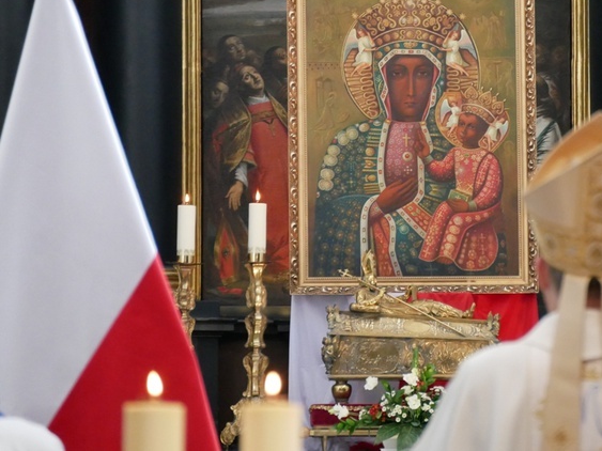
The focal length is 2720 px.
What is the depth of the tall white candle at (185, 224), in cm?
1300.0
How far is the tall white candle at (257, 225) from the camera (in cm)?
1295.3
